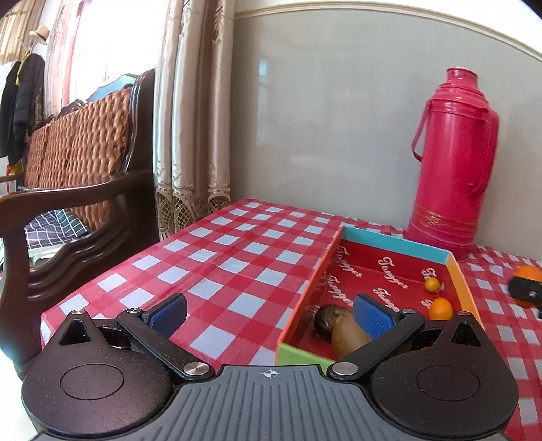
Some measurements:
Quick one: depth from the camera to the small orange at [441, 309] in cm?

Approximately 22.0 cm.

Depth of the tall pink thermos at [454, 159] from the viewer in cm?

Approximately 32.8 cm.

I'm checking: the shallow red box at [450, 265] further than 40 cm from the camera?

No.

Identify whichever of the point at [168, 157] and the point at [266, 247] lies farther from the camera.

The point at [168, 157].

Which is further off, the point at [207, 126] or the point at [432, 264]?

The point at [207, 126].

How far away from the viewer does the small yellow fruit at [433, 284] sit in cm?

Approximately 28.4 cm.

